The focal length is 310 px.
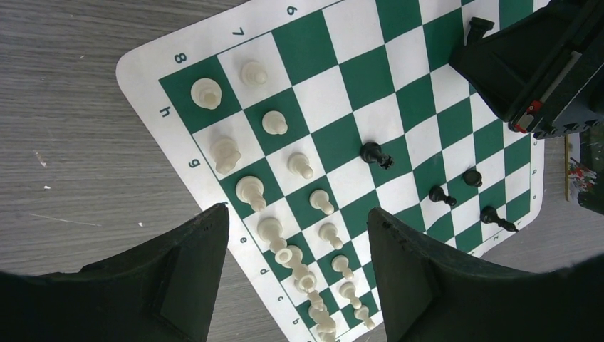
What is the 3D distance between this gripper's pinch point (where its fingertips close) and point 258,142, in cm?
8.1

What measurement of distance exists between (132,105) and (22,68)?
0.168 ft

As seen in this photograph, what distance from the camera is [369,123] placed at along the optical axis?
24.1cm

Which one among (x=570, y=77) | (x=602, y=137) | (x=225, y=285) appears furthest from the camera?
(x=602, y=137)

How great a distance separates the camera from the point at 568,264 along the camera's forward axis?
45.9 centimetres

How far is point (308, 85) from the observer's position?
21.3cm

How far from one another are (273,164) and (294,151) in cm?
1.8

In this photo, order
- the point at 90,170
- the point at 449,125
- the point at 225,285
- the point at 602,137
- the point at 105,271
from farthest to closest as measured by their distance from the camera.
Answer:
the point at 602,137 > the point at 449,125 > the point at 225,285 > the point at 90,170 > the point at 105,271

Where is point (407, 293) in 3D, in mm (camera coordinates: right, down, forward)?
(31, 36, 91)

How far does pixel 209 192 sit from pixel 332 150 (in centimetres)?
9.6

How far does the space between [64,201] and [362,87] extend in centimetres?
21.0

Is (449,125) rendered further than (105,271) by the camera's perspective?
Yes

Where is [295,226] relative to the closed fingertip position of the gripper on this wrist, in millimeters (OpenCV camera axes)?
(-2, 26, 103)

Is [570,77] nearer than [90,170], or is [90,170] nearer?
[570,77]

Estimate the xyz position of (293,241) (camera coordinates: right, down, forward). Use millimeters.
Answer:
(-7, 58, 258)

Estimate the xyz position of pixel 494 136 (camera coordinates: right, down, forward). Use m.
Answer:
(0.189, -0.036, 0.298)

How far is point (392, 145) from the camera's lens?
0.843 feet

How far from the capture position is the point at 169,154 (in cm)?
19.6

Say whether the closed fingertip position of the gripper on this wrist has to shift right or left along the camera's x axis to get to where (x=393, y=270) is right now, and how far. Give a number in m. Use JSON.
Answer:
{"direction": "right", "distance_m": 0.034}

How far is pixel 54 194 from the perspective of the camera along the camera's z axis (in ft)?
0.594

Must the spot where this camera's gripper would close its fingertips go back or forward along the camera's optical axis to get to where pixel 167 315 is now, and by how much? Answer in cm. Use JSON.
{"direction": "back", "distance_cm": 6.9}

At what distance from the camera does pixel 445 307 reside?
0.223 ft

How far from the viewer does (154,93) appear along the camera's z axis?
0.180 meters

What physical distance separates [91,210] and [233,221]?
0.091 m

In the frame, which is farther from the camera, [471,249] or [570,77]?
[471,249]

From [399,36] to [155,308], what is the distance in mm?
227

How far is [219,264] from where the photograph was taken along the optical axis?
0.426ft
